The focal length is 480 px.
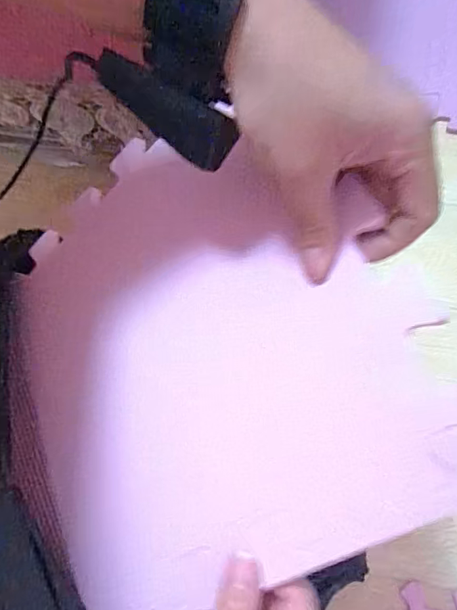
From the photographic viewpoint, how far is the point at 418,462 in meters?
0.49

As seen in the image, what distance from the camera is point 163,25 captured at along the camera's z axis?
20.6cm

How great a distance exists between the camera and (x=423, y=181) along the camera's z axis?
0.690ft

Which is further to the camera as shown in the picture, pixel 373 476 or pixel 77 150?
pixel 77 150

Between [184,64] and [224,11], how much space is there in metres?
0.03

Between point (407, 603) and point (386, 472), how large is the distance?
117 mm

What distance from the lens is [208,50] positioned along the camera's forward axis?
204 mm

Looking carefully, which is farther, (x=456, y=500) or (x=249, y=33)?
(x=456, y=500)

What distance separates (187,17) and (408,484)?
18.07 inches

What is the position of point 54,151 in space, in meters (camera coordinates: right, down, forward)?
(-0.225, -0.201, 0.646)

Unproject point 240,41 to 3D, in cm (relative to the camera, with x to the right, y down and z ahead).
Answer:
(0.5, -10.3, 18.8)

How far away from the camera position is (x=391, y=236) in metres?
0.23

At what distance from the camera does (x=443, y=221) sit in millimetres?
584

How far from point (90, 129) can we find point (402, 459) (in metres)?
0.52

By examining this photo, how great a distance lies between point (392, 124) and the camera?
0.20 metres

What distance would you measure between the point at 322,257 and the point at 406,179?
53mm

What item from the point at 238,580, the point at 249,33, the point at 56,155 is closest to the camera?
the point at 249,33

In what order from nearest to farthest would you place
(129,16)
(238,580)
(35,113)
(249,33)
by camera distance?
(249,33) < (129,16) < (238,580) < (35,113)

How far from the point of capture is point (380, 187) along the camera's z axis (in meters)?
0.24

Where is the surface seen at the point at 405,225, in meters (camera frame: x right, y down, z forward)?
(0.086, -0.039, 0.228)

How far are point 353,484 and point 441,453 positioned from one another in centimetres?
10.0

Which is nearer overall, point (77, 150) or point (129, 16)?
point (129, 16)

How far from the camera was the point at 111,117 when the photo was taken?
56.8cm
